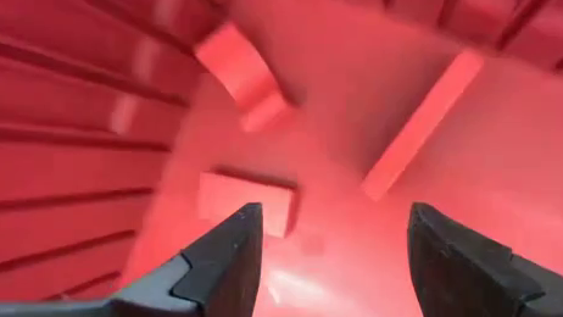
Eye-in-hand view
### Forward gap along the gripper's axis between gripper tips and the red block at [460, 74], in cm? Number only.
11.0

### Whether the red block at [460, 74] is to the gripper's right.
yes

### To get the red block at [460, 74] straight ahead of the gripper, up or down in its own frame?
up

